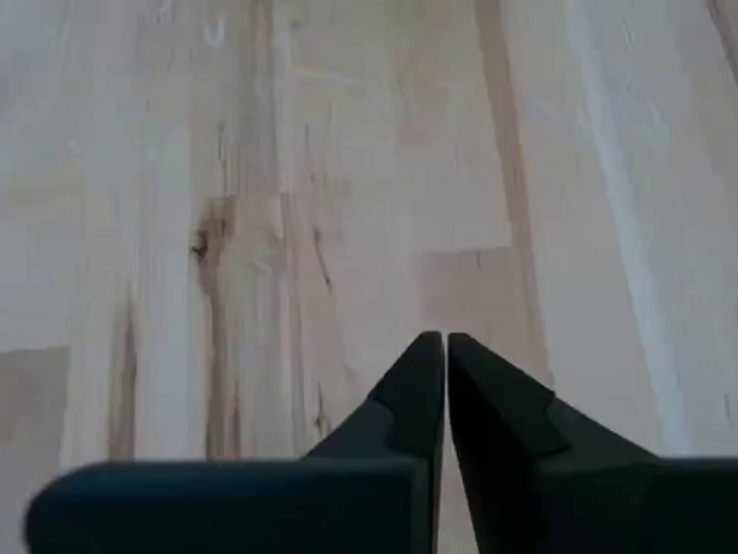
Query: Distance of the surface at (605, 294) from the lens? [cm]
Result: 19.6 cm
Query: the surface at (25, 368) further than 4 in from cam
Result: yes
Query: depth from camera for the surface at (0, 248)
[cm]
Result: 20.8 cm
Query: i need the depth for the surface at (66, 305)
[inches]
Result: 7.9 in
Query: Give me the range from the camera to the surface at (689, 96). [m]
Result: 0.221 m
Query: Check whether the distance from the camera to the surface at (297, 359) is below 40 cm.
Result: yes
